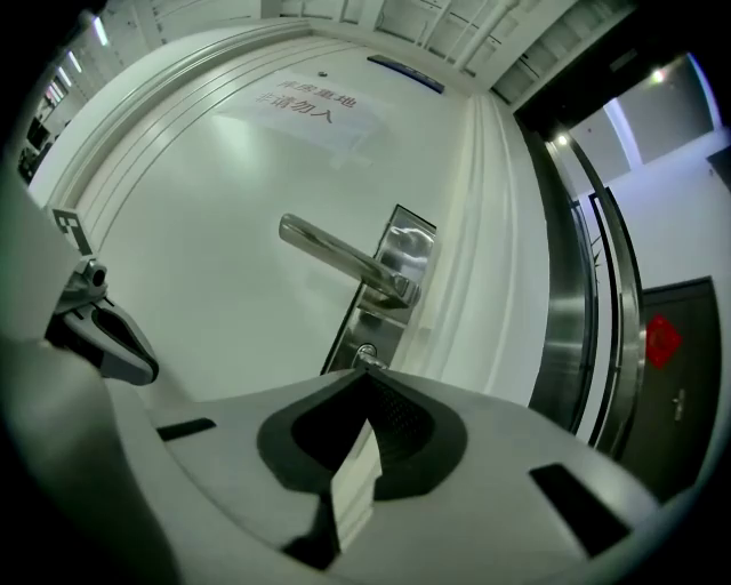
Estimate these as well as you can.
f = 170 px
**Question:** Which one is less deep in the scene, point (399, 152) or point (380, 345)?
[A] point (380, 345)
[B] point (399, 152)
**Answer:** A

**Question:** What's the distance to point (422, 342) from the camera position?
[A] 18.7 cm
[B] 29.7 cm
**Answer:** A

**Question:** what depth is point (257, 153) at
[A] 73.9 cm
[B] 19.0 cm
[C] 37.4 cm
[D] 145.9 cm
**Answer:** B

**Question:** I'd like the distance from the camera to point (282, 203).
[A] 19.6 cm
[B] 12.8 cm
[C] 8.4 cm
[D] 5.5 cm
**Answer:** A

**Question:** Please tell me the depth of point (214, 274) as seen from the camera.
[A] 16.4 cm
[B] 46.3 cm
[C] 77.8 cm
[D] 27.5 cm
**Answer:** A

